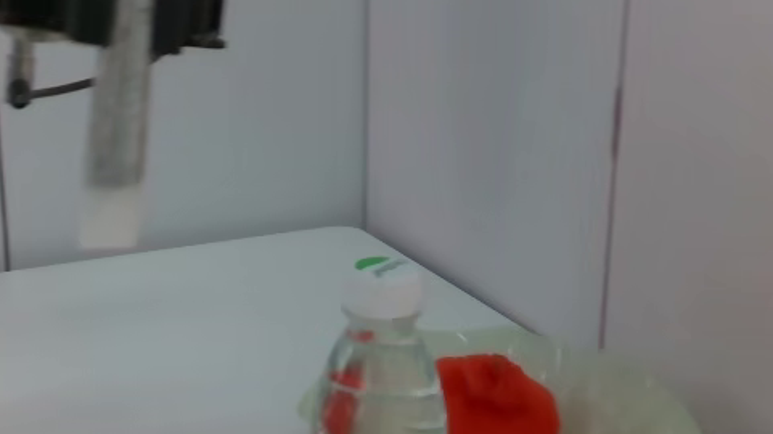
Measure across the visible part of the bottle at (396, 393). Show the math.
Actual size: about 5.1 cm
Endpoints: (319, 392), (443, 395)
Apparent size = sqrt((443 - 319)^2 + (395 - 392)^2) = 124 px
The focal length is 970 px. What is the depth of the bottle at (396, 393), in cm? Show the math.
Depth = focal length * actual size / apparent size = 970 * 5.1 / 124 = 39.9 cm
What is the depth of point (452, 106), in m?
0.856
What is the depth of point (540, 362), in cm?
61.8
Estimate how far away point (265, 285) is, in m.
0.823
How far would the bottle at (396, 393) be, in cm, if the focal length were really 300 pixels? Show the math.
Depth = focal length * actual size / apparent size = 300 * 5.1 / 124 = 12.3 cm
